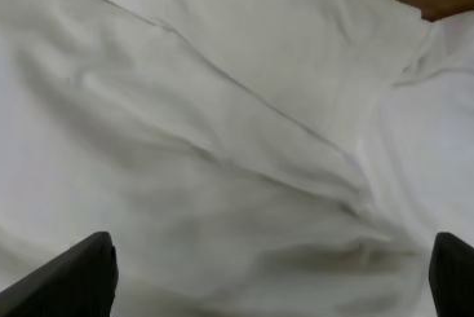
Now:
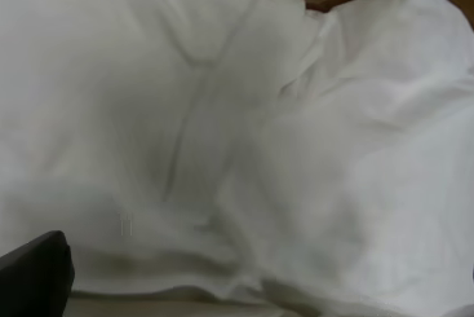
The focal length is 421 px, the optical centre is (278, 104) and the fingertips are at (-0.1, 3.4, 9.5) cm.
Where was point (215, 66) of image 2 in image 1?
[362, 47]
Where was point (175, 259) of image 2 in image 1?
[329, 176]
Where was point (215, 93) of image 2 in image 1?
[363, 63]
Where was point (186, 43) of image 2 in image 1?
[348, 30]
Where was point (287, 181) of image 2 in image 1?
[401, 142]
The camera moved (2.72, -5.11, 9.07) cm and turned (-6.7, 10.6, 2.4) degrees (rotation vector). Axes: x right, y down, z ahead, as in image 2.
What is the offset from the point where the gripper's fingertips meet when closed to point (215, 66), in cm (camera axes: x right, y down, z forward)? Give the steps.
Match in image 1: (362, 47)
Lens distortion: small
Corrected for the turn = (362, 47) rotated by (6.7, -10.6, -2.4) degrees = (280, -5)
Parallax in y = -5 - 66 = -71 px
Pixels from centre = -5 - 104 = -109 px
Depth = (focal length · move down - pixels from centre · move ahead) / parallax = (421 · (-5.11) - (-109) · 9.07) / (-71) = (-2151.31 - (-988.63)) / (-71) = -1162.68 / (-71) = 16.4 cm
Right of the camera = (x - centre x) · depth / focal length = (215 - 278) · 16.4 / 421 = -2.5 cm
Down from the camera = (y - centre y) · depth / focal length = (66 - 104) · 16.4 / 421 = -1.5 cm
From the fingertips = (right, down, depth) - fingertips = (-2.5, -1.5, 16.4) - (-0.1, 3.4, 9.5) = (-2.4, -4.9, 6.9) cm
Would closing now pinch that exact spot? no
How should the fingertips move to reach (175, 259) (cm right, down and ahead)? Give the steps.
Match in image 1: (329, 176)
Lens distortion: small
Corrected for the turn = (329, 176) rotated by (6.7, -10.6, -2.4) degrees = (253, 125)
Parallax in y = 125 - 259 = -134 px
Pixels from centre = 125 - 104 = 21 px
Depth = (focal length · move down - pixels from centre · move ahead) / parallax = (421 · (-5.11) - 21 · 9.07) / (-134) = (-2151.31 - 190.47) / (-134) = -2341.78 / (-134) = 17.5 cm
Right of the camera = (x - centre x) · depth / focal length = (175 - 278) · 17.5 / 421 = -4.3 cm
Down from the camera = (y - centre y) · depth / focal length = (259 - 104) · 17.5 / 421 = 6.4 cm
From the fingertips = (right, down, depth) - fingertips = (-4.3, 6.4, 17.5) - (-0.1, 3.4, 9.5) = (-4.2, 3.0, 8.0) cm
Would closing now pinch that exact spot? no
